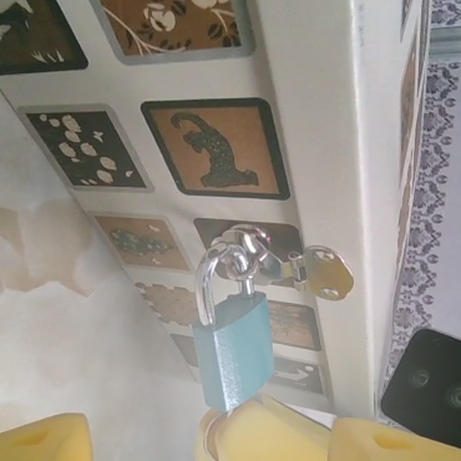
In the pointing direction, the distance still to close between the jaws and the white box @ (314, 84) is 1.5 cm.
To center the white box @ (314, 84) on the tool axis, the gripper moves 1.7 cm to the right and 6.3 cm up.
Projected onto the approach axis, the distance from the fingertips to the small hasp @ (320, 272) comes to 3.6 cm.
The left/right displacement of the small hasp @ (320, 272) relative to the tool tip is 2.6 cm to the right.
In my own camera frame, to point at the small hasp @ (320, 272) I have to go up.
